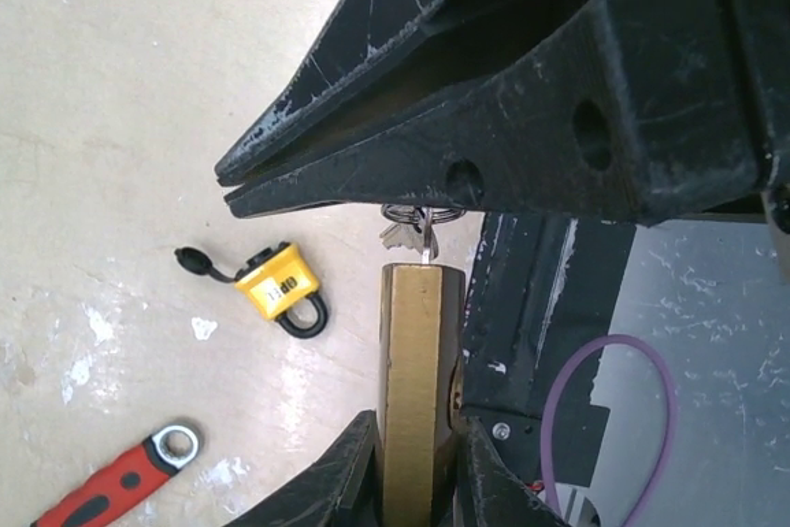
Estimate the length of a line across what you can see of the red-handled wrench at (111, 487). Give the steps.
Actual span: about 3.5 cm
Edges: (100, 471), (128, 511)
Apparent span = sqrt((128 - 100)^2 + (511 - 471)^2) = 49 px
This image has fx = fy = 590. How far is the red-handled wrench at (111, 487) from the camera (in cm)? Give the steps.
Distance from the camera = focal length * actual span / apparent span = 590 * 3.5 / 49 = 42.1 cm
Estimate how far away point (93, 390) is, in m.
0.415
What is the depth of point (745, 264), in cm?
44.7
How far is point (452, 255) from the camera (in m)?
0.429
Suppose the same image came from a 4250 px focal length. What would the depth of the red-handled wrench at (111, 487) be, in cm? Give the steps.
Distance from the camera = focal length * actual span / apparent span = 4250 * 3.5 / 49 = 303.6 cm
